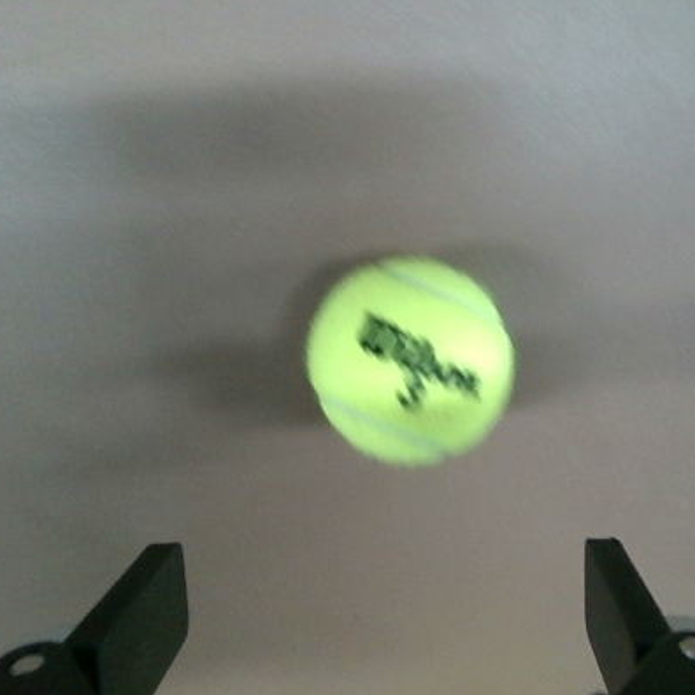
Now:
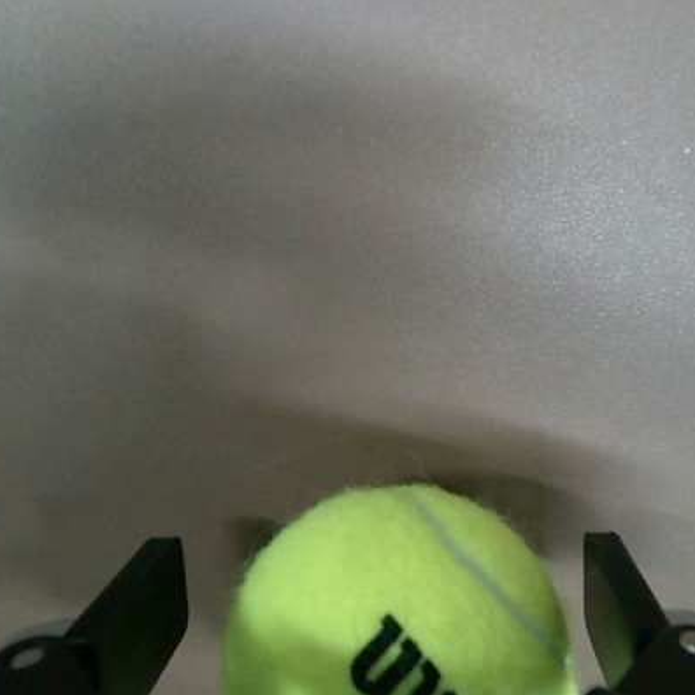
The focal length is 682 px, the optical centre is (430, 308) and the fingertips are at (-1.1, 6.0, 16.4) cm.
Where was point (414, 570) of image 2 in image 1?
[382, 295]
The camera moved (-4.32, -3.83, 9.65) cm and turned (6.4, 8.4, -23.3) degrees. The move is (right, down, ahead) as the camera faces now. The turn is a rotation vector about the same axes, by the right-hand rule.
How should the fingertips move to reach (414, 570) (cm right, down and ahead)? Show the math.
Match in image 1: (382, 295)
Lens distortion: small
Without the rotation = (382, 295) rotated by (-6.4, -8.4, 23.3) degrees = (276, 331)
Disparity in y = 331 − 570 = -239 px
Pixels from centre = 331 − 308 = 23 px
Depth = (focal length × move down − pixels from centre × move ahead) ÷ disparity = (682 × (-3.83) − 23 × 9.65) ÷ (-239) = (-2612.06 − 221.95) ÷ (-239) = -2834.01 ÷ (-239) = 11.9 cm
Right of the camera = (x − centre x) × depth ÷ focal length = (414 − 430) × 11.9 ÷ 682 = -0.3 cm
Down from the camera = (y − centre y) × depth ÷ focal length = (570 − 308) × 11.9 ÷ 682 = 4.6 cm
Offset = (right, down, depth) − fingertips = (-0.3, 4.6, 11.9) − (-1.1, 6.0, 16.4) = (0.8, -1.4, -4.5) cm
Is that point where the fingertips would close? no
